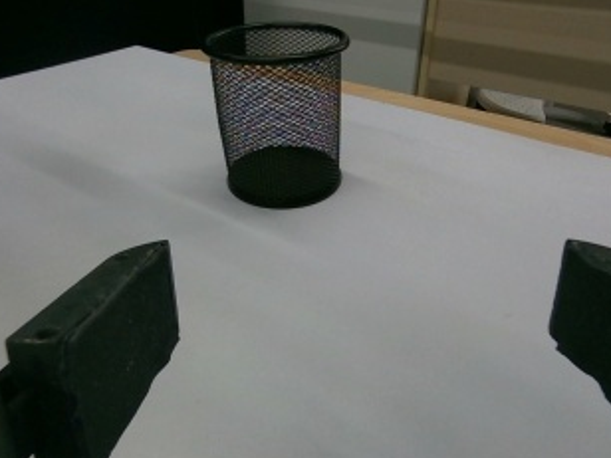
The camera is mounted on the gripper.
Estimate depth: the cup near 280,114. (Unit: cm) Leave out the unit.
25.8
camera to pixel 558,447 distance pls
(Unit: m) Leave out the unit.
0.156
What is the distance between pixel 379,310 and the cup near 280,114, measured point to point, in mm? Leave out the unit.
129
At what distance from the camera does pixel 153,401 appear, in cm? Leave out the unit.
17.8
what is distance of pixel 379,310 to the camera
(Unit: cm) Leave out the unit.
21.4
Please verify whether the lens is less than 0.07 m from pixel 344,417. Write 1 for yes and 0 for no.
0
